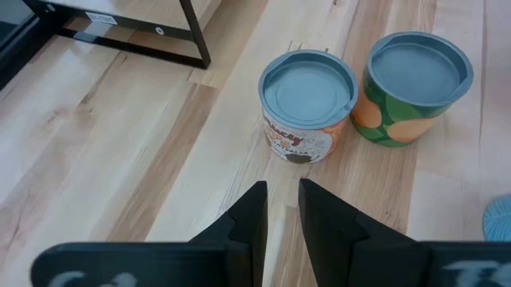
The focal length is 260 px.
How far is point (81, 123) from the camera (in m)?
0.244
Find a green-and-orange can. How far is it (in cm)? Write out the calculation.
Location: (417, 78)
Endpoints: (371, 51), (437, 118)
Span in the image = sqrt((437 - 371)^2 + (118 - 51)^2) = 94 px
Actual span ≈ 6.2 cm
Distance from the camera = focal length * actual span / span in the image = 260 * 6.2 / 94 = 17.1 cm
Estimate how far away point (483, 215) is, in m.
0.179
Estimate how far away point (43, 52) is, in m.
0.292
